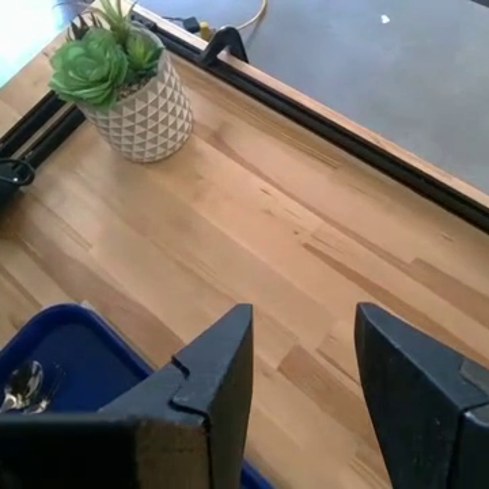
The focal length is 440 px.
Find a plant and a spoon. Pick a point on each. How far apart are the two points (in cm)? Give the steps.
Plant: pixel (106, 59), depth ~ 50.3 cm
Spoon: pixel (25, 378), depth ~ 53.7 cm
Difference in the image plane ~ 39.4 cm
Depth difference = 53.7 - 50.3 = 3.4 cm
Distance = sqrt(difference in the image plane**2 + depth difference**2) = sqrt(39.4**2 + 3.4**2) = 39.5 cm
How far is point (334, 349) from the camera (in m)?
0.50
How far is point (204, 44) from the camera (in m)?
0.69
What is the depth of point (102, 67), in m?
0.50
